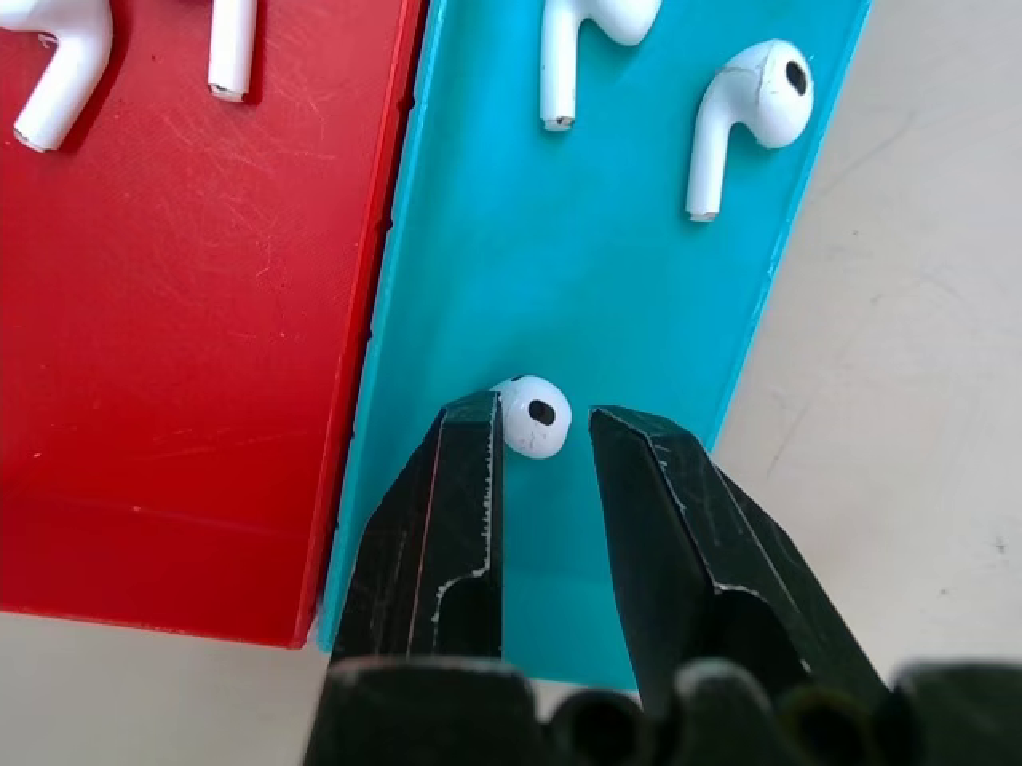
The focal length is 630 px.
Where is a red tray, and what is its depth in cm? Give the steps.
Position in the image: (189, 251)
Opposite edges: (212, 98), (212, 635)
Size in pixels = 635 − 98 = 537 px
Real size ≈ 9.1 cm
Distance = focal length × real size / size in pixels = 630 × 9.1 / 537 = 10.7 cm
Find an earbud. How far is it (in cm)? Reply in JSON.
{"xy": [760, 91], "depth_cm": 10.7}
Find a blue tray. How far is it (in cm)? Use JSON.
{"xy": [548, 256], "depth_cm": 11.9}
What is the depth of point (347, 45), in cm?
10.7
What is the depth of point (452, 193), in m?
0.12
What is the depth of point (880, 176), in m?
0.12
